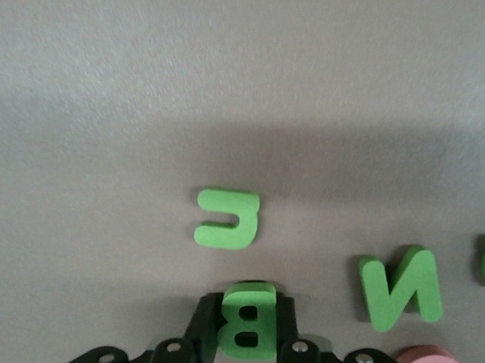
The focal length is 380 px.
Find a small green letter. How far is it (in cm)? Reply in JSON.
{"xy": [415, 278], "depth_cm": 15.1}
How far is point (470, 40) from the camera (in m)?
0.143
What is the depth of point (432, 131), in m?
0.149
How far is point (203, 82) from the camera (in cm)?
14.3
